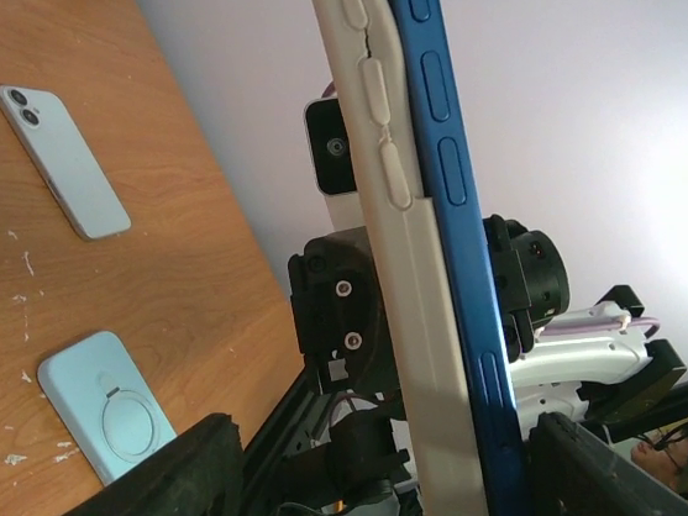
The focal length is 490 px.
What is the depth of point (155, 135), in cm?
62.1
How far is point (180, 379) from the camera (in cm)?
46.4
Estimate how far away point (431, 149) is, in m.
0.078
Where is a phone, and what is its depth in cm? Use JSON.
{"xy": [41, 121], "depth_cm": 42.7}
